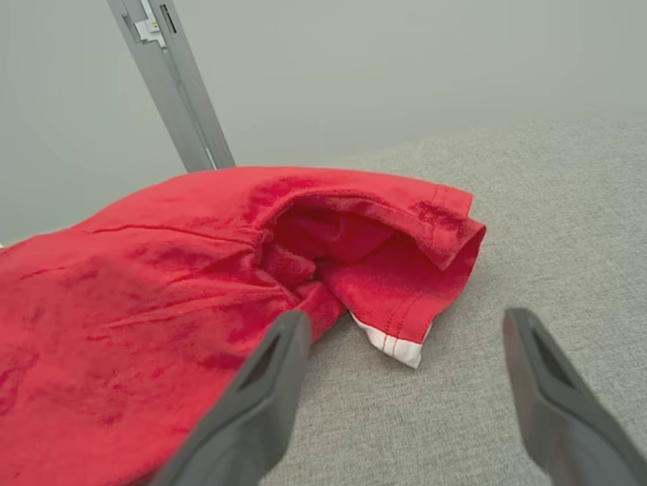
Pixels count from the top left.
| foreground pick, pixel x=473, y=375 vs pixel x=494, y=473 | pixel x=494, y=473 |
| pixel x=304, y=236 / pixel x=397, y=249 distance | 4.6 cm |
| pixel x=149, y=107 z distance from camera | 73.3 cm |
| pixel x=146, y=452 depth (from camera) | 18.8 cm |
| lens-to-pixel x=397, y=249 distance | 24.1 cm |
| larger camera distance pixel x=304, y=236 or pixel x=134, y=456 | pixel x=304, y=236 |
